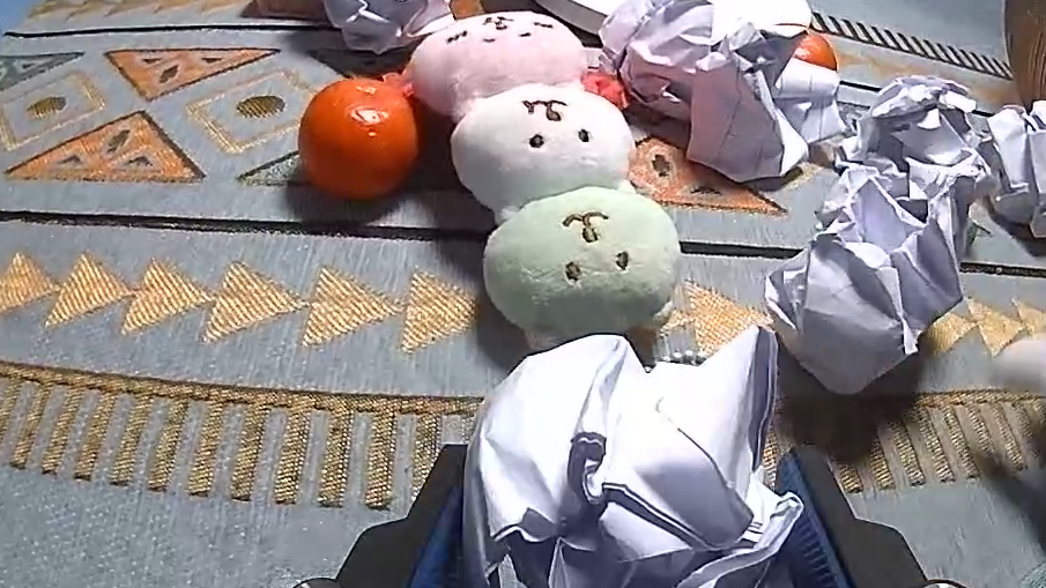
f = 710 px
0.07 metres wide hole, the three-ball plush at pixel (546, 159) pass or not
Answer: yes
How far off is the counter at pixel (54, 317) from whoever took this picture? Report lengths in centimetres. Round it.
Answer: Estimated at 15 centimetres.
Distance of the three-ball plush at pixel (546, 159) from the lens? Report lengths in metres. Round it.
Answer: Roughly 0.18 metres from the viewpoint.
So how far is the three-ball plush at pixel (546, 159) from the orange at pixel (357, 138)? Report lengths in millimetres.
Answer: 57 millimetres
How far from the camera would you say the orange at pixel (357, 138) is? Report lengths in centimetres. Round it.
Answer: About 19 centimetres from the camera.
